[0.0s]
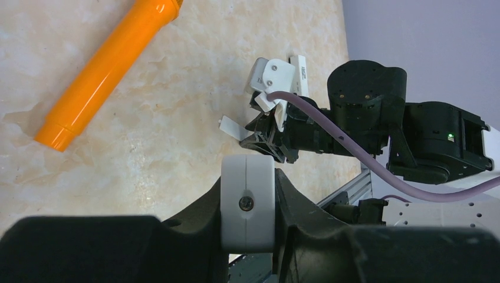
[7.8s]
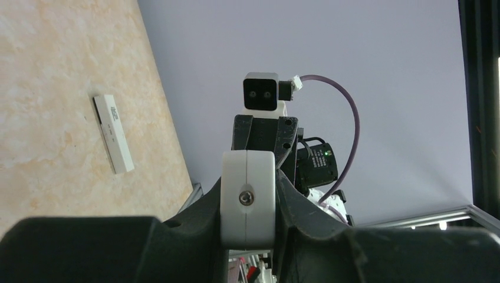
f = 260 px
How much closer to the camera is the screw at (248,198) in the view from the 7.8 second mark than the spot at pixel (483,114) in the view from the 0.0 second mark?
558 mm

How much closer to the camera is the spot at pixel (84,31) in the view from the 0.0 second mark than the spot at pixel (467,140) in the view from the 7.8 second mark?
575 mm

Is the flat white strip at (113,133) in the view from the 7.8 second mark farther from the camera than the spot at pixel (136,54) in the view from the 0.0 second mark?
yes

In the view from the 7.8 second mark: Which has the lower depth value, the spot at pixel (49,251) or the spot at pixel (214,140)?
the spot at pixel (49,251)

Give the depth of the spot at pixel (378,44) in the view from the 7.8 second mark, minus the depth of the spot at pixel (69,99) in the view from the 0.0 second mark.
561 mm

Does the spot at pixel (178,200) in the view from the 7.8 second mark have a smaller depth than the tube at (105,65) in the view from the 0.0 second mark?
no

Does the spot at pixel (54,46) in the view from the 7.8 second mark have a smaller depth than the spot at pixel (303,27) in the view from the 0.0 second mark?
yes

